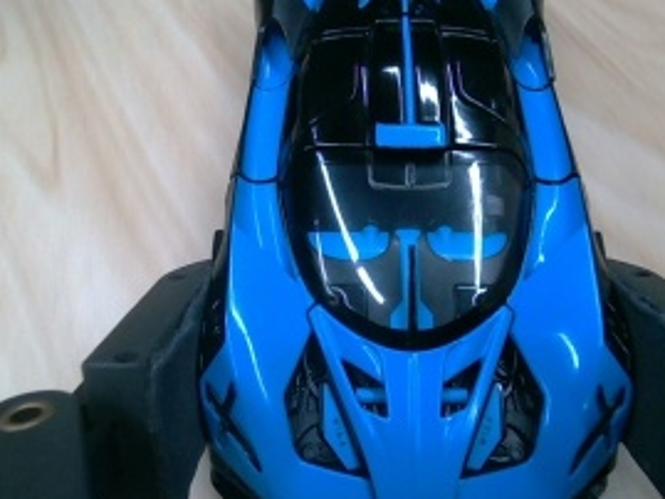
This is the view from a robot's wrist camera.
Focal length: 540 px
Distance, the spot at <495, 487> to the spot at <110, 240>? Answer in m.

Roughly 0.095 m.

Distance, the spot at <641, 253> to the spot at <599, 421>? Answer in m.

Roughly 0.060 m.

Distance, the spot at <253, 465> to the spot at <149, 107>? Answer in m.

Roughly 0.103 m.

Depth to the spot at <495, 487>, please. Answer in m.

0.064 m from the camera.

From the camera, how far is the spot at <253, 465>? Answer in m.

It's 0.067 m away.

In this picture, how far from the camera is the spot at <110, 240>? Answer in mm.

Looks like 121 mm.

